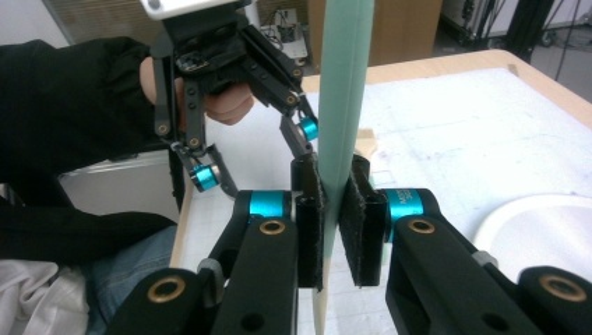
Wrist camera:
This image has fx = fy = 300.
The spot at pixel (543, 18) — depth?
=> 111 cm
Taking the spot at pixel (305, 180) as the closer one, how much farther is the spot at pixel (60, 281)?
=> 22 cm
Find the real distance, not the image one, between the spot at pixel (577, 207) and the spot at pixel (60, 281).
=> 52 cm
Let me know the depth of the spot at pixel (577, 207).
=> 29 cm
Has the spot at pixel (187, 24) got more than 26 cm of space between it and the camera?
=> no
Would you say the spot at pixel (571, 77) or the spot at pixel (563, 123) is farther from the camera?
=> the spot at pixel (571, 77)
